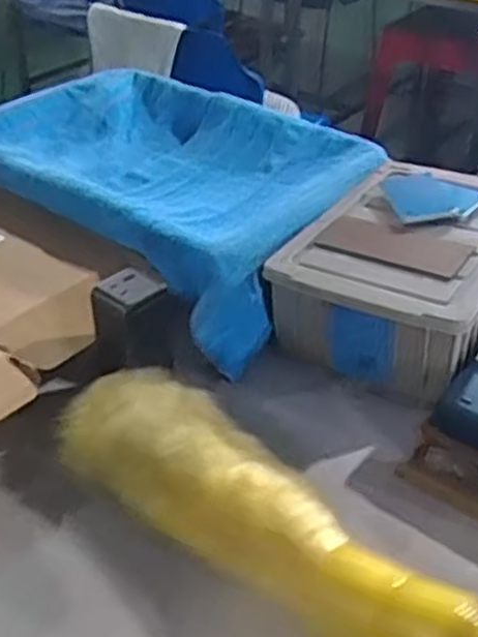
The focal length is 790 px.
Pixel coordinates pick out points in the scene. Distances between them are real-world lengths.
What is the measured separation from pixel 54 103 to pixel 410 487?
2.358 feet

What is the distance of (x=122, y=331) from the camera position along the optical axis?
72.5 centimetres

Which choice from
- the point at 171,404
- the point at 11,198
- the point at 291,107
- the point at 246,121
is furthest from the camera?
the point at 291,107

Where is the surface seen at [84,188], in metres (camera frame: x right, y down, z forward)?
(-0.168, -0.141, 0.866)

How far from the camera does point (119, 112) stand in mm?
1114

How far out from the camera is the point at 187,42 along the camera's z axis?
164.5 centimetres

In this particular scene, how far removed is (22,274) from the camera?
0.817 meters

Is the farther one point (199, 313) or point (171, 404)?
point (199, 313)

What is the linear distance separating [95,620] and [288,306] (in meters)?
0.359

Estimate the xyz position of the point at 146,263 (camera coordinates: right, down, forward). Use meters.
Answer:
(-0.098, -0.059, 0.845)

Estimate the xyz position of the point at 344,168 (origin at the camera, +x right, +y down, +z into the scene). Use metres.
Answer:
(0.126, -0.181, 0.941)

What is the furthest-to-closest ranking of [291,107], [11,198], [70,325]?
[291,107], [11,198], [70,325]

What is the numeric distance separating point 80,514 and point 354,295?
1.003 ft

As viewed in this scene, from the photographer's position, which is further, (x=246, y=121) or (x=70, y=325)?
(x=246, y=121)

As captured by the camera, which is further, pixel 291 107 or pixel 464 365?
pixel 291 107

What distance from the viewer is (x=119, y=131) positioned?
109.9 cm

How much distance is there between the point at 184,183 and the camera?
98.1cm

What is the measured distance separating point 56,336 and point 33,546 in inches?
8.02

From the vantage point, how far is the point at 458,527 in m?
0.652

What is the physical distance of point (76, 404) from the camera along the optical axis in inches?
27.63

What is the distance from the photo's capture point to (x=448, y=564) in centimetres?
63.3

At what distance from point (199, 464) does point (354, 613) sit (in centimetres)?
16.9

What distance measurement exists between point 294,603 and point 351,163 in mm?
557
